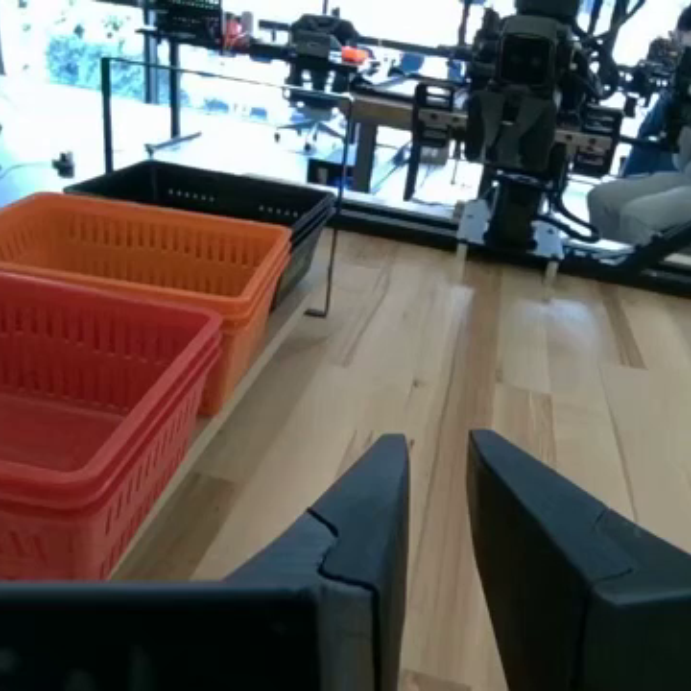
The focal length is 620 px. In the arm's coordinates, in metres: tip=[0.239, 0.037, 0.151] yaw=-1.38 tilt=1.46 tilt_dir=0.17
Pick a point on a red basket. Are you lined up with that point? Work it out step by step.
Red basket: pixel (41, 373)
Going straight down, the gripper lands: below the image
Error right in the image ≈ -0.155 m
Error up in the image ≈ 0.163 m
Image right, in the arm's axes = (cos(yaw), sin(yaw)) = (cos(-1.38), sin(-1.38)) = (0.190, -0.982)
Image up, in the arm's axes = (-sin(yaw), cos(yaw)) = (0.982, 0.190)
Move = error right × image right + error up × image up = -0.155 × (0.190, -0.982) + 0.163 × (0.982, 0.190) = (0.131, 0.183) m
Goal = tip + move = (0.239, 0.037) + (0.131, 0.183) = (0.370, 0.220) m
Length of the move = √(0.131² + 0.183²) = 0.225 m
Lined up (within 0.02 m)? 0.225 ≥ 0.02, so no
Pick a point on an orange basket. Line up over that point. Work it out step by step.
Orange basket: pixel (200, 260)
Going straight down, the gripper lands: below the image
Error right in the image ≈ -0.108 m
Error up in the image ≈ 0.265 m
Image right, in the arm's axes = (cos(yaw), sin(yaw)) = (cos(-1.38), sin(-1.38)) = (0.190, -0.982)
Image up, in the arm's axes = (-sin(yaw), cos(yaw)) = (0.982, 0.190)
Move = error right × image right + error up × image up = -0.108 × (0.190, -0.982) + 0.265 × (0.982, 0.190) = (0.240, 0.156) m
Goal = tip + move = (0.239, 0.037) + (0.240, 0.156) = (0.479, 0.193) m
Length of the move = √(0.240² + 0.156²) = 0.286 m
Lined up before the move (within 0.02 m)? 0.286 ≥ 0.02, so no
